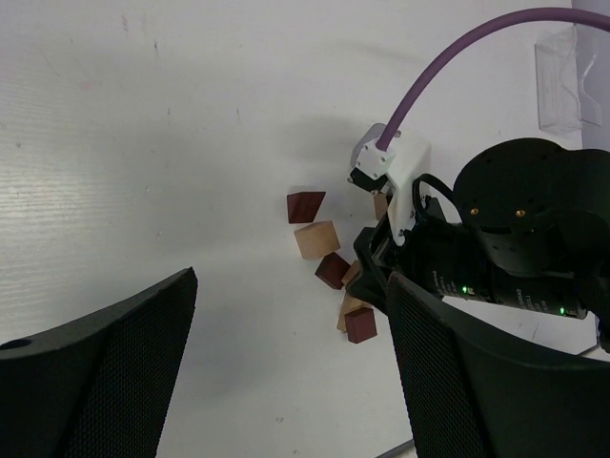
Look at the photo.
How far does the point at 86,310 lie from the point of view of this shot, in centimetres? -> 28.1 cm
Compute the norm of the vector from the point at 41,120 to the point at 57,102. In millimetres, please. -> 18 mm
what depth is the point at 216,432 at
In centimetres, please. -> 33.0 cm
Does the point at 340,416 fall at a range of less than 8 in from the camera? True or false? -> false
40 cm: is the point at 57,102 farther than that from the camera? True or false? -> false
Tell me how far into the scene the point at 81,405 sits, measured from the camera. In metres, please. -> 0.074 m
